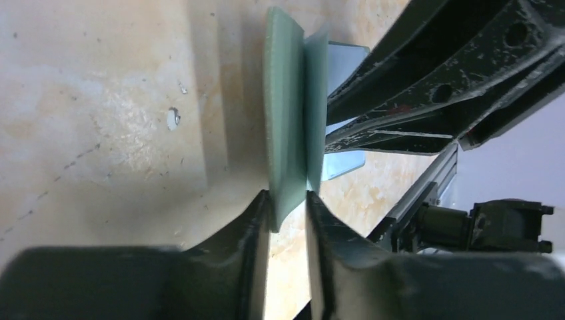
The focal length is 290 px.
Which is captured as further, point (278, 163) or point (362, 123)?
point (362, 123)

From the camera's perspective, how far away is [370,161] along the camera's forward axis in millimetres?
295

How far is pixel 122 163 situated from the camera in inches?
4.47

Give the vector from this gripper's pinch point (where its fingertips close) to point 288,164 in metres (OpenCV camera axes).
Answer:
(0.001, -0.017, -0.008)

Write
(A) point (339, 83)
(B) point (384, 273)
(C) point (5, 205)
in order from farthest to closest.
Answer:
(A) point (339, 83) → (C) point (5, 205) → (B) point (384, 273)

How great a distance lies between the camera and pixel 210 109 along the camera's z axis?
0.467ft

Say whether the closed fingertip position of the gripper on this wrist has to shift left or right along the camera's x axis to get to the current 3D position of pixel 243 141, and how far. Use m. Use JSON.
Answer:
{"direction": "left", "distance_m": 0.024}

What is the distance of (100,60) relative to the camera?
10.4 centimetres

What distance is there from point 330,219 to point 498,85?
93 millimetres

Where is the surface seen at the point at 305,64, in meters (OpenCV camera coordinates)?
(0.010, -0.051, 0.152)

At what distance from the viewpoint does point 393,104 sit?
14.3 cm

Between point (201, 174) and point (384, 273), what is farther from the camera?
point (201, 174)

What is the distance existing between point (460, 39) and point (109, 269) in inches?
6.14

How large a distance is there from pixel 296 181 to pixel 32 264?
0.123 meters

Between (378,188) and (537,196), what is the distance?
1.654 feet

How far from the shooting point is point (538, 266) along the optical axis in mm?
32

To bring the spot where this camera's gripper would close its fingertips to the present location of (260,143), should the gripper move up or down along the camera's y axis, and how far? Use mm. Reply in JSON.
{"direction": "up", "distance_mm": 29}

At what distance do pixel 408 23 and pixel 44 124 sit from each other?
15.3 centimetres

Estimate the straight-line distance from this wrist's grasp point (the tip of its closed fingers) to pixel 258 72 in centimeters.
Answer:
7.3

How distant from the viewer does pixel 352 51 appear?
0.737 ft

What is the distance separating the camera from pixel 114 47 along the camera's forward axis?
0.352ft

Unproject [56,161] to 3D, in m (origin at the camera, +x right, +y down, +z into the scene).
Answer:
(-0.078, 0.001, 0.097)

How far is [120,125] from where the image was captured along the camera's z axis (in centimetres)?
11.2

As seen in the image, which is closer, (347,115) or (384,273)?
(384,273)

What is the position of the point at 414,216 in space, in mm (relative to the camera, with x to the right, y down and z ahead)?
(180, 80, 408)

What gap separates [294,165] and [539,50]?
0.103 meters

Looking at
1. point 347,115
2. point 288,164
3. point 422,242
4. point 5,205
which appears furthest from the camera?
point 422,242
